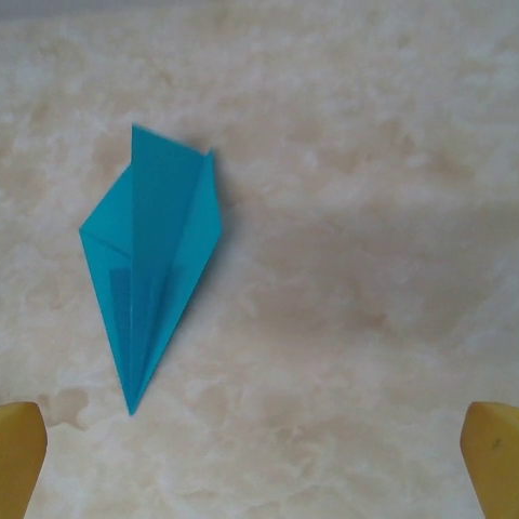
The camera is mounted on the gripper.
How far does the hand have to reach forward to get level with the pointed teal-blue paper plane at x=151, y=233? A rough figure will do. Around 8 inches
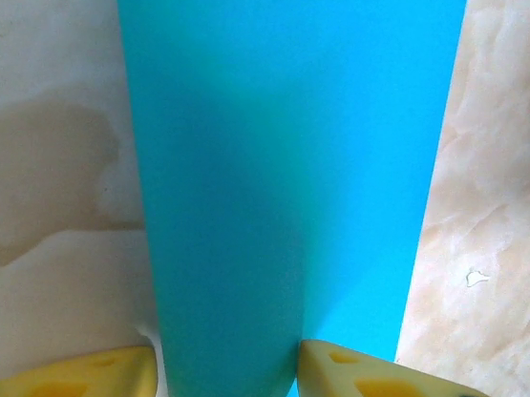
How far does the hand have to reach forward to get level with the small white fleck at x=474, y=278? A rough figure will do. Around 2 inches
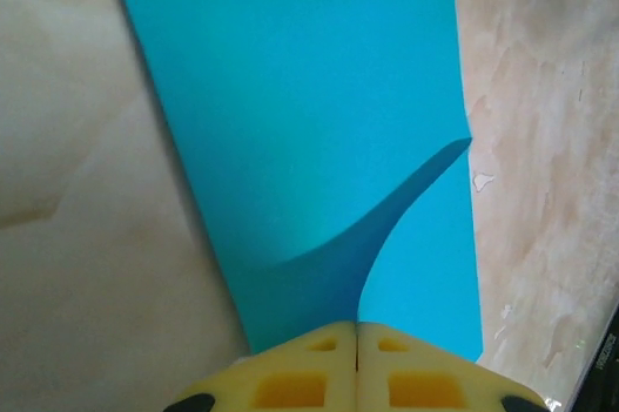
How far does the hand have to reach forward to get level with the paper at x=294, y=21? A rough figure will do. Around 1 inch
